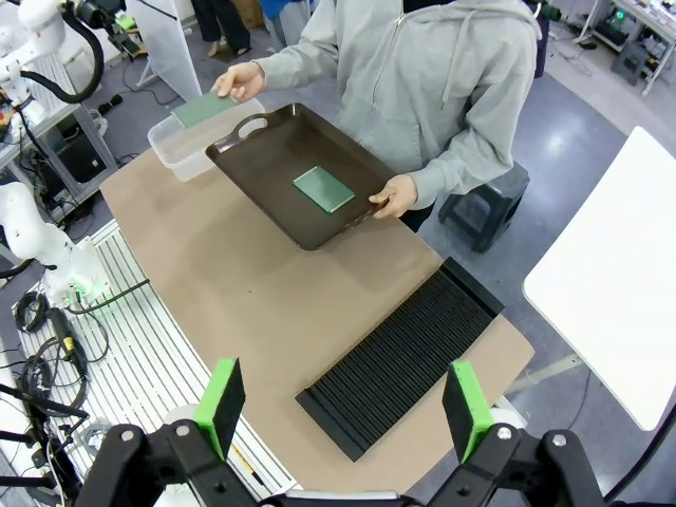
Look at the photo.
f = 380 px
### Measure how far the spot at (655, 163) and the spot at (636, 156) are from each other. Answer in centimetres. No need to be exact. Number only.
12

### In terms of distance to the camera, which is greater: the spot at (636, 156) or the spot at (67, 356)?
spot at (636, 156)

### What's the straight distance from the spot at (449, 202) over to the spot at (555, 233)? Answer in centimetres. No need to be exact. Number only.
73

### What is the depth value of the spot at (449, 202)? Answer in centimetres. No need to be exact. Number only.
189

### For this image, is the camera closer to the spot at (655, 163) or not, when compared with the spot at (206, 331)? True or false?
false

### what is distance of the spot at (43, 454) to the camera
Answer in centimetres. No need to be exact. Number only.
74

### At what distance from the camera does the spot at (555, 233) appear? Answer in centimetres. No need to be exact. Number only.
199

